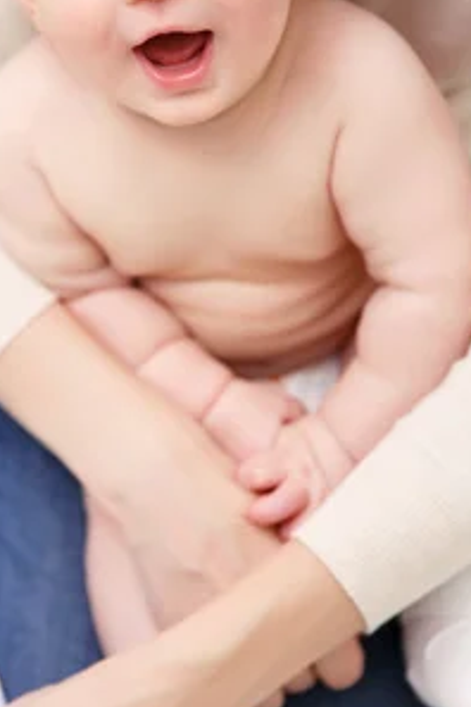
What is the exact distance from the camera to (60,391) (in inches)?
35.5

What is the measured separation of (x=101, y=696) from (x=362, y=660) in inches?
7.1

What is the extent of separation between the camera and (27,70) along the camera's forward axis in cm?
89

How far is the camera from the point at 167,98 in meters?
0.81

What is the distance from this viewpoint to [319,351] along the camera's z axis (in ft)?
3.17

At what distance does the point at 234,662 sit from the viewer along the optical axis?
84cm

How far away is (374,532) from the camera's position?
0.84 meters

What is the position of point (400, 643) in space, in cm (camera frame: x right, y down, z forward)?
(9, 16, 98)

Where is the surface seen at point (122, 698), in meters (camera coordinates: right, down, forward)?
(-0.05, 0.17, 0.84)

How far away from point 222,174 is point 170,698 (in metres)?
0.26

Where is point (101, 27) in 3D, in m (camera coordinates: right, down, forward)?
(-0.06, -0.15, 0.78)

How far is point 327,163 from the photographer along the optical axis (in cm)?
86

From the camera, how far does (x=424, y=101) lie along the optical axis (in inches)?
33.6

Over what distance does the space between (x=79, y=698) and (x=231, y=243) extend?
0.24 m

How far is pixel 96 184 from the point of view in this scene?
882mm

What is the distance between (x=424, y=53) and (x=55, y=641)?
38cm

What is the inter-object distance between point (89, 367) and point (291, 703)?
0.23 meters

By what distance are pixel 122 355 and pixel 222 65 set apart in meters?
0.20
